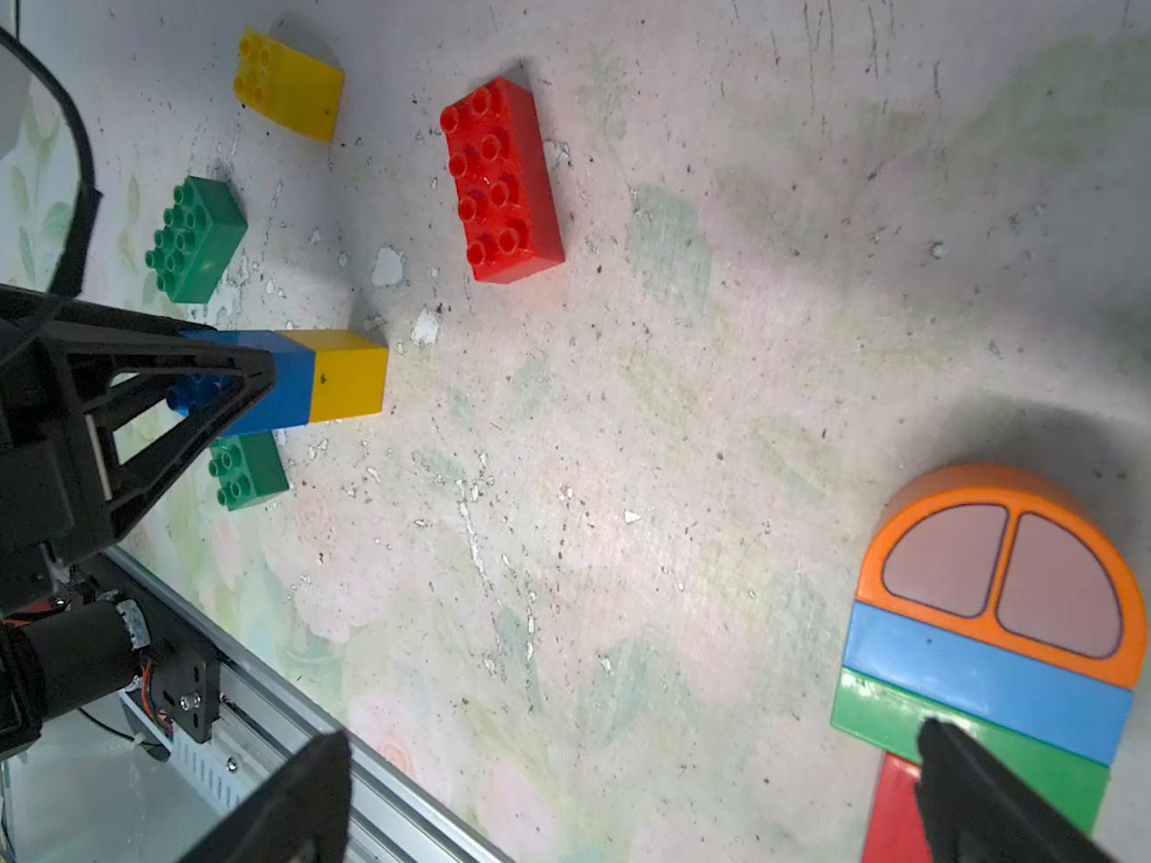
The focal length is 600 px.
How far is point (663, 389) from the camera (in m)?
0.225
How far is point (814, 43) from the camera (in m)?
0.188
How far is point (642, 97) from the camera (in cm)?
21.7
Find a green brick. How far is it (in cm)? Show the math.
Pixel: (195, 241)
Endpoints: (170, 298), (222, 182)
Size in pixels = √((222 − 170)² + (298 − 182)²) = 127 px
Physical size ≈ 7.1 cm
Distance from the camera = focal length × physical size ÷ size in pixels = 600 × 7.1 ÷ 127 = 33.5 cm
